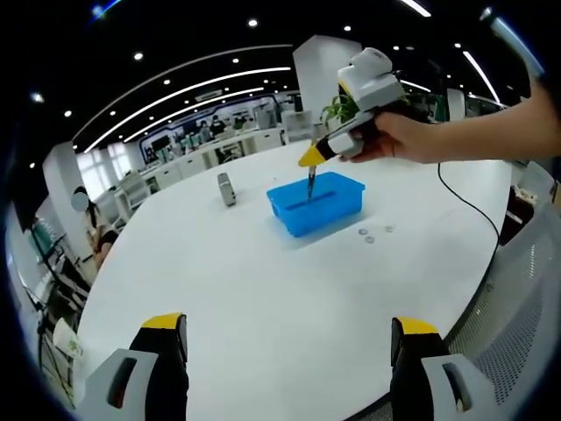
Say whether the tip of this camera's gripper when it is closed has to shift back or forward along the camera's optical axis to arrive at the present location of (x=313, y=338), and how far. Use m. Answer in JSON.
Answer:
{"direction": "forward", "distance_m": 0.059}

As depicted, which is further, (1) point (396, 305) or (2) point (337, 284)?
(2) point (337, 284)

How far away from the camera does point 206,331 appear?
0.20 metres

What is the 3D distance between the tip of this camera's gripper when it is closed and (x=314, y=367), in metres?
0.09

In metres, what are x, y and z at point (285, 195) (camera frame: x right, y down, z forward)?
(-0.011, -0.068, 0.394)

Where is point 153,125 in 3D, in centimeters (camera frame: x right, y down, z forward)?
(-417.7, -309.0, 386.3)

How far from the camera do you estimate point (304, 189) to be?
0.41 metres

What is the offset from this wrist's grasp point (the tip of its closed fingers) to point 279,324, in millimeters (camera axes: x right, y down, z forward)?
(-17, 56, 79)

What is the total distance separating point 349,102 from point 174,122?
569.6 centimetres

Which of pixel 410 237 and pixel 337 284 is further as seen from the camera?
pixel 410 237

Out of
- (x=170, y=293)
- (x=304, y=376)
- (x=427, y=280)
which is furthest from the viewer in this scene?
(x=170, y=293)

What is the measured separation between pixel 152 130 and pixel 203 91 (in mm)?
1983

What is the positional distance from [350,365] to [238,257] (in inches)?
9.39

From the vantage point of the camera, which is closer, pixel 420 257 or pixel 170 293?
pixel 420 257

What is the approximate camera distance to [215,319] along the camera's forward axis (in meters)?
0.21

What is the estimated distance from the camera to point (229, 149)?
14.730ft

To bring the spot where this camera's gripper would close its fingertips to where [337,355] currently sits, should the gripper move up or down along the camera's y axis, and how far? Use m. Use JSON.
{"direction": "down", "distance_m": 0.074}

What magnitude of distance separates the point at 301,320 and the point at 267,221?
231mm

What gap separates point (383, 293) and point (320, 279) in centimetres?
8.7

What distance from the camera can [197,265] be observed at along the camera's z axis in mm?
306

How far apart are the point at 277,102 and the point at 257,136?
316.6cm

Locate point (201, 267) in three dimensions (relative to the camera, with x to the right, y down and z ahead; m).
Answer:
(-0.161, 0.072, 0.301)

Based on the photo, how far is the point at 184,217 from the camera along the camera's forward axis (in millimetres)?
495

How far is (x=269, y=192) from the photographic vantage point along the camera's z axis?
378 millimetres

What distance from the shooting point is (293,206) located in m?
0.41

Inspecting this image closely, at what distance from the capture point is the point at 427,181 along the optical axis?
0.42 m

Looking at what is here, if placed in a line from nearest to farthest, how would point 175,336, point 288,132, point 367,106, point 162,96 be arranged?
point 175,336 < point 367,106 < point 288,132 < point 162,96
